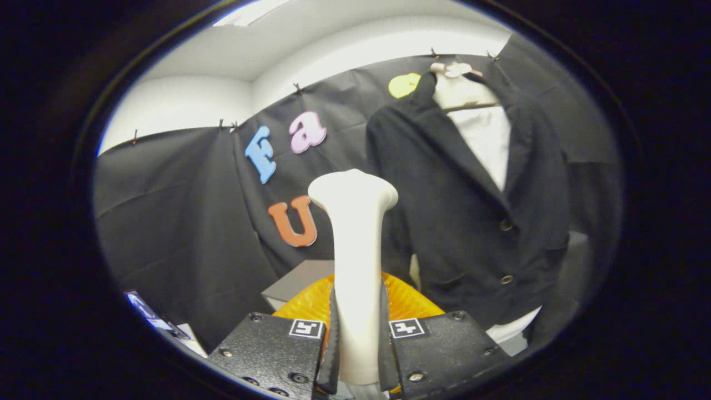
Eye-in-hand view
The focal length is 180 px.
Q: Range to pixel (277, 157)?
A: Roughly 82.5 centimeters
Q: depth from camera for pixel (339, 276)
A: Roughly 10.5 centimeters
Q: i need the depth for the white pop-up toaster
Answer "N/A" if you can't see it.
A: N/A
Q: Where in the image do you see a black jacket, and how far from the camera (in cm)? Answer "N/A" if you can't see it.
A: (472, 222), 24.4 centimeters
